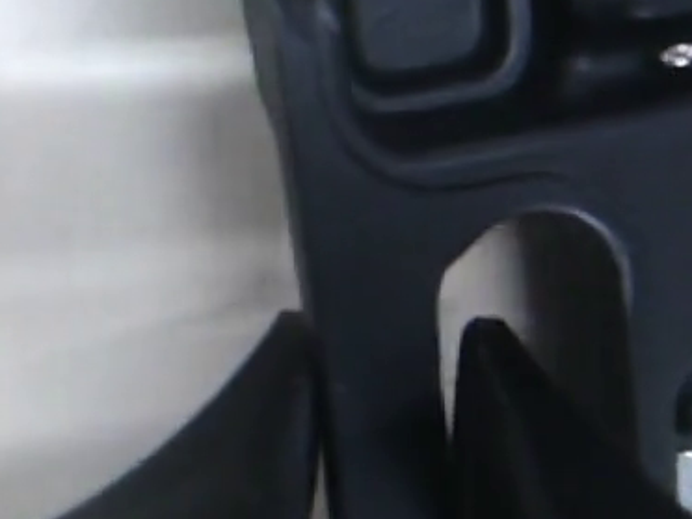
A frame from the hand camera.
The distance between the lens and point (x=192, y=488) is 7.8cm.
In camera coordinates, the handle bar near (x=371, y=216) has a depth of 9.8cm.
Point (x=192, y=488) and the handle bar near (x=371, y=216) are 3.4cm apart.
The z-distance from the camera to point (x=674, y=393) is 11.7cm.
